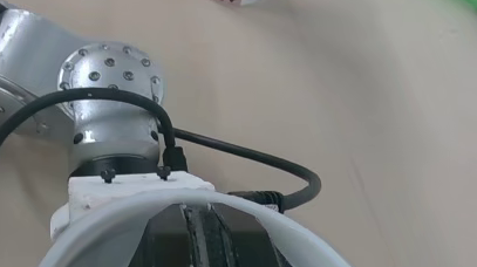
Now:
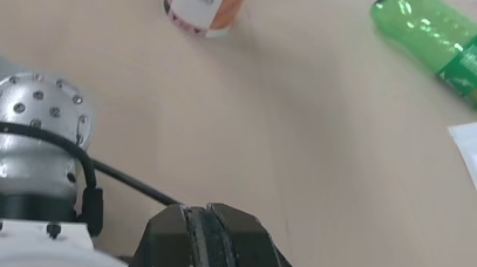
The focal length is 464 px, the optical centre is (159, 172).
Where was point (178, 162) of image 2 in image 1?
[240, 124]
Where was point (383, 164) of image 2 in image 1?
[443, 101]
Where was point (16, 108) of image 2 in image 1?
[91, 76]
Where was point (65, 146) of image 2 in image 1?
[145, 106]
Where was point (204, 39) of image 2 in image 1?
[239, 6]
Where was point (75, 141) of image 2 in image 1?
[153, 100]
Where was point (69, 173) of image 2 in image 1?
[152, 132]
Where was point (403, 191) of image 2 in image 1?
[469, 124]
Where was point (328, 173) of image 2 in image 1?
[389, 117]
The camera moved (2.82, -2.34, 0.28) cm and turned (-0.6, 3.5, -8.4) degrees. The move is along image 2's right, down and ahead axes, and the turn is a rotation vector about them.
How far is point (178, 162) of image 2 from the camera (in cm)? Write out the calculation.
In image 1: (240, 124)
Lens distortion: small
Corrected for the turn = (240, 124) rotated by (0.6, -3.5, 8.4) degrees = (218, 130)
Disparity in x = 218 − 178 = 40 px
Pixels from centre = 218 − 159 = 59 px
Depth = (focal length × move right − pixels from centre × move ahead) / disparity = (464 × 2.82 − 59 × 0.28) / 40 = (1308.48 − 16.52) / 40 = 1291.96 / 40 = 32.3 cm
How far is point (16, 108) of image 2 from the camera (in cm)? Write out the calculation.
In image 1: (91, 76)
Lens distortion: small
Corrected for the turn = (91, 76) rotated by (0.6, -3.5, 8.4) degrees = (77, 59)
Disparity in x = 77 − 16 = 61 px
Pixels from centre = 77 − 159 = -82 px
Depth = (focal length × move right − pixels from centre × move ahead) / disparity = (464 × 2.82 − (-82) × 0.28) / 61 = (1308.48 − (-22.96)) / 61 = 1331.44 / 61 = 21.8 cm
